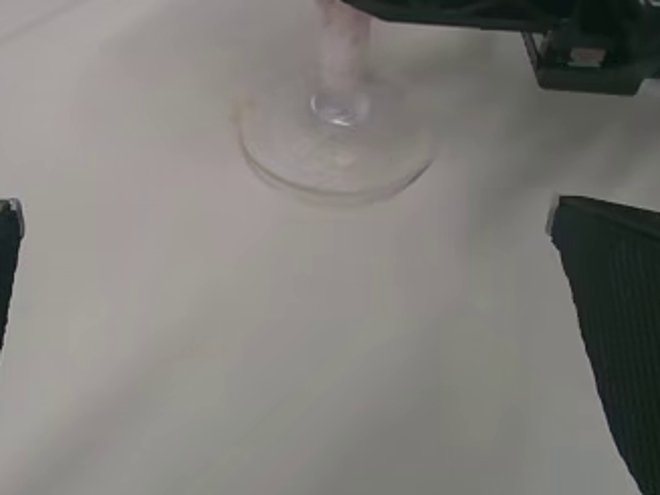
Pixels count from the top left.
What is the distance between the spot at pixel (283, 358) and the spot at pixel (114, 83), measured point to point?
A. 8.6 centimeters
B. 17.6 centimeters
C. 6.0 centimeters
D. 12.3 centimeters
D. 12.3 centimeters
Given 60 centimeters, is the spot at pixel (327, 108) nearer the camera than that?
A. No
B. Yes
B. Yes
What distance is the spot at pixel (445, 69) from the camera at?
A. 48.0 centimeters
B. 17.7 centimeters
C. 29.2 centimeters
C. 29.2 centimeters
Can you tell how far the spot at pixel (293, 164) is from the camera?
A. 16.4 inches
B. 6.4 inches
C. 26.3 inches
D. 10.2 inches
D. 10.2 inches
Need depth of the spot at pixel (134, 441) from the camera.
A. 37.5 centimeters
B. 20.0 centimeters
B. 20.0 centimeters
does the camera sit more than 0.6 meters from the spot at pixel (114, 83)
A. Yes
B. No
B. No
